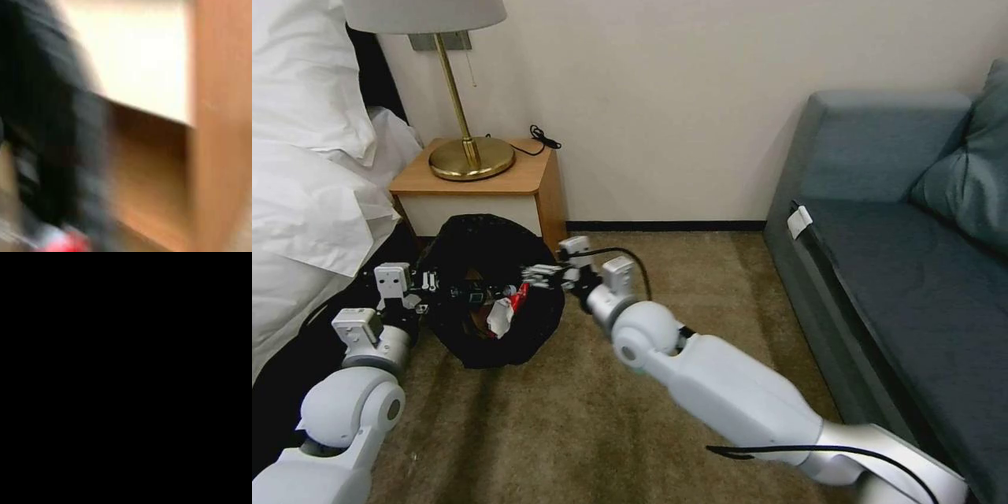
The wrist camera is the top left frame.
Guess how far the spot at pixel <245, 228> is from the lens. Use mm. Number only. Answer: 684
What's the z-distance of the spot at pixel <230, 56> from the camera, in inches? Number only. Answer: 18.0
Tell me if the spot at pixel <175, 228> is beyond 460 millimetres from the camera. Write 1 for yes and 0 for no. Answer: 1
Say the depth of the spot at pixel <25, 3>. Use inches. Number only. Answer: 6.9
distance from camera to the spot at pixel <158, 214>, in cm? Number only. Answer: 65.2
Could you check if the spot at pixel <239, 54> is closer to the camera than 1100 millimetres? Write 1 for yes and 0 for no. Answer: 1
